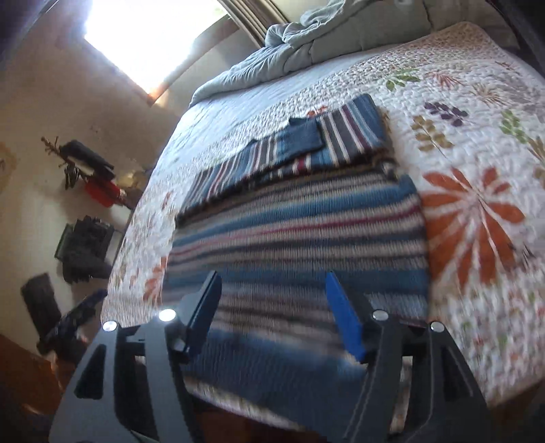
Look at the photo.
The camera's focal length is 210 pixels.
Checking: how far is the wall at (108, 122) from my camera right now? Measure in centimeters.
179 centimeters.

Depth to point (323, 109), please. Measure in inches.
17 inches.

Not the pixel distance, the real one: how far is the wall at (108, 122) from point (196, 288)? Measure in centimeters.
281 centimeters.

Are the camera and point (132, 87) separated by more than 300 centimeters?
Nope.

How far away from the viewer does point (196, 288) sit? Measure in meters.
0.35 meters.

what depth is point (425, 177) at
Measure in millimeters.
209 millimeters.

